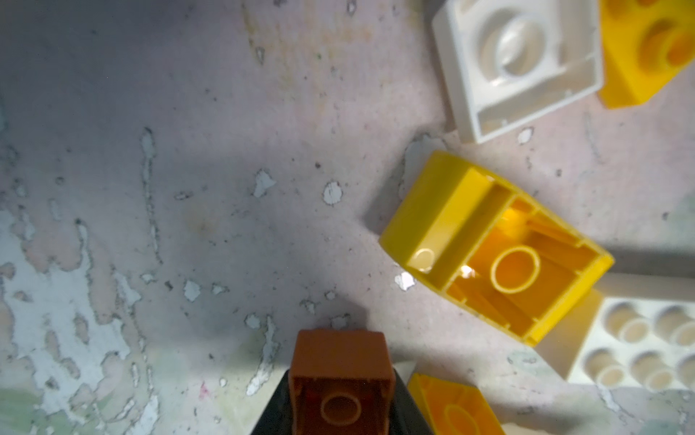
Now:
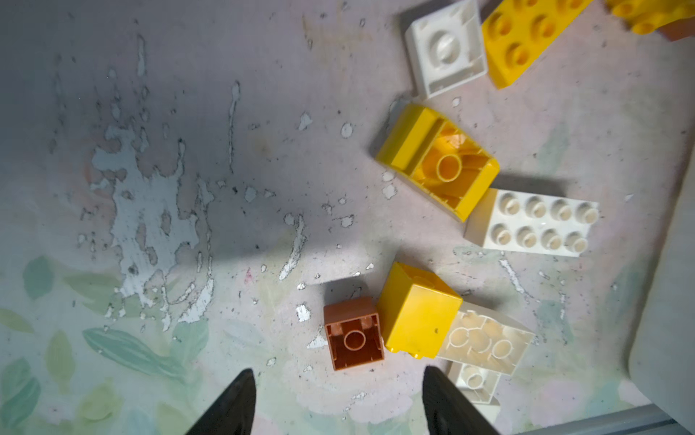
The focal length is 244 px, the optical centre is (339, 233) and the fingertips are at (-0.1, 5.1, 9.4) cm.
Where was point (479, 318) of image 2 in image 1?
out of view
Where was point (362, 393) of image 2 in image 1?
out of view
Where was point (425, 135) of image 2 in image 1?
[471, 214]
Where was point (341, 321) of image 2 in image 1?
out of view
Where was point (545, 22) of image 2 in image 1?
out of view
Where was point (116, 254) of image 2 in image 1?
[26, 367]
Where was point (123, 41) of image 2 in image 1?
out of view
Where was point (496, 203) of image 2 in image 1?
[599, 317]
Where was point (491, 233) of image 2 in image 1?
[585, 363]
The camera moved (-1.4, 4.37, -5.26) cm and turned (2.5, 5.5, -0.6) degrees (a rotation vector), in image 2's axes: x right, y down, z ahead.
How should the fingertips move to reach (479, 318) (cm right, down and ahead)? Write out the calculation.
Same point in image 1: out of view, so can't triangulate
Depth by eye: about 15.3 cm
Right of the camera: about 8.8 cm
Down from the camera: about 5.0 cm
From the fingertips = (right, down, depth) - fingertips = (8.8, 5.0, 15.3) - (-0.1, 5.1, 9.4) = (8.9, -0.1, 5.9) cm
Is that point where the fingertips would close? no
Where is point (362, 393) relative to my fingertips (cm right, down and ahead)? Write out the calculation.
Same point in image 1: out of view, so can't triangulate
Depth by eye: about 18.2 cm
Right of the camera: about 1.7 cm
Down from the camera: about 11.1 cm
From the fingertips = (right, down, depth) - fingertips = (1.7, 11.1, 18.2) - (-0.1, 5.1, 9.4) = (1.8, 6.0, 8.8) cm
Is that point where the fingertips would close? no
